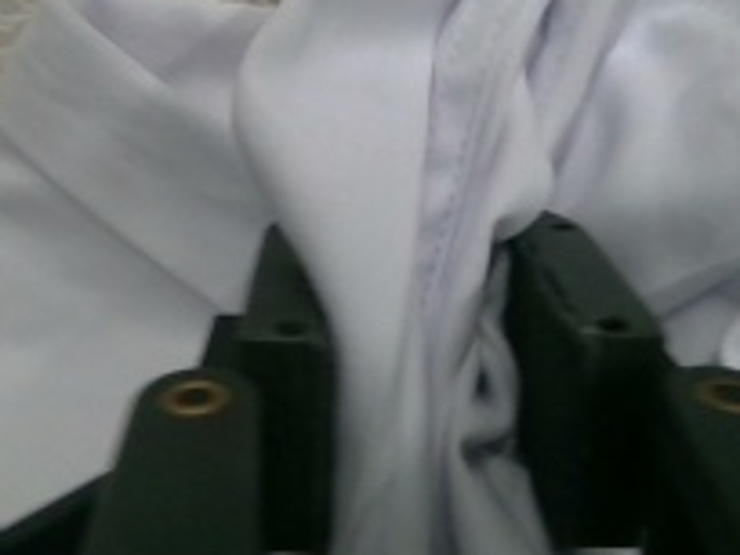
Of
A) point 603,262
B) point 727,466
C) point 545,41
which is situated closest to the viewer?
point 727,466

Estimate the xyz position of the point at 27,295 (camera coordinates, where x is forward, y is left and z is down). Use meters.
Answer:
(0.119, 0.053, 0.003)

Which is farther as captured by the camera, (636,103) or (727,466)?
(636,103)

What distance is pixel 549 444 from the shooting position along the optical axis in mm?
82

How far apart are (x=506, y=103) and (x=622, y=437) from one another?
46 mm

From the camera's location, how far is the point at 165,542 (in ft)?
0.184

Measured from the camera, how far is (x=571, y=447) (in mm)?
79

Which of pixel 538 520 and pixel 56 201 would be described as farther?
pixel 56 201

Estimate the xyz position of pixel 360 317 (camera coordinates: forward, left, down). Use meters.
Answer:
(0.085, 0.001, 0.004)

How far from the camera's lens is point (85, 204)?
0.405 feet

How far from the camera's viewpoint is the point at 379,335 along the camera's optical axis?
0.278ft

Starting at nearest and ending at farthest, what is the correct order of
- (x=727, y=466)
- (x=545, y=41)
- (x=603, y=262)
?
(x=727, y=466) < (x=603, y=262) < (x=545, y=41)

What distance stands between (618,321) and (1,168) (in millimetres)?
99

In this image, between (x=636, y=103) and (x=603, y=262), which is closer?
(x=603, y=262)

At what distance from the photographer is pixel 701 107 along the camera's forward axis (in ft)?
0.397

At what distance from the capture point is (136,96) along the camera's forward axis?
4.75 inches

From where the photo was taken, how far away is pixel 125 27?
13.1 centimetres

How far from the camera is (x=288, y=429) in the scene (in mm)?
79

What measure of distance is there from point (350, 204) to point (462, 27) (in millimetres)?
36

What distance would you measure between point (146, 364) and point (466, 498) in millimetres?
54

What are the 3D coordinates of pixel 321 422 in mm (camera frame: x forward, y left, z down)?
(79, 5, 14)
